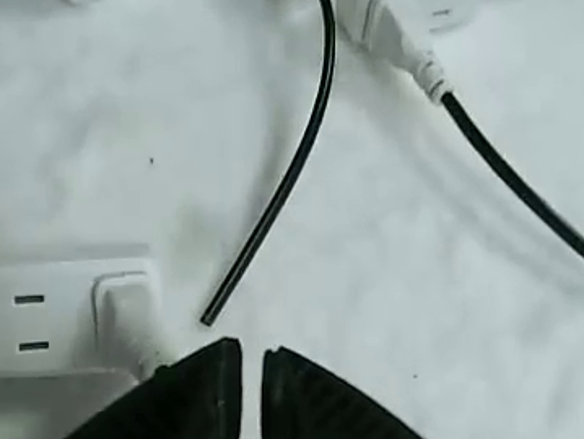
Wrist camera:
Which lies at a shorter distance from the camera: the spot at x=184, y=95 or the spot at x=482, y=389? Format: JSON
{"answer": "spot at x=482, y=389"}
Depth reading at the spot at x=285, y=277? Measure in cm. Format: JSON
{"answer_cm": 21.3}
Checking: how far is the spot at x=357, y=127 from my camera right now? Measure in cm. Format: JSON
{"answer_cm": 23.9}
Tell me the distance from the viewpoint to the spot at x=41, y=158. Measure in cm. Format: JSON
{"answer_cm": 23.0}
30 cm — is the spot at x=440, y=234 closer than that to the camera? Format: JSON
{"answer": true}
Estimate the distance between the camera and the spot at x=327, y=257. Measure in cm. Format: JSON
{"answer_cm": 21.6}
